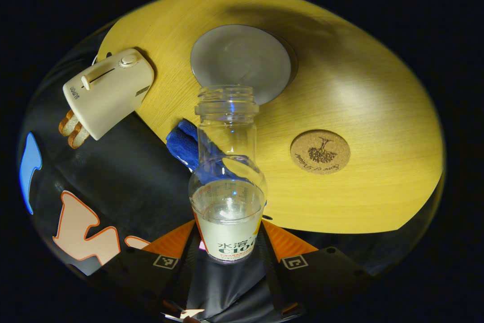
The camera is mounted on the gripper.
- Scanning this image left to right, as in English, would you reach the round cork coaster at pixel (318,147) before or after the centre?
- After.
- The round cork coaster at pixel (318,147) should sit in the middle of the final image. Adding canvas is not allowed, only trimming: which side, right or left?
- Left.
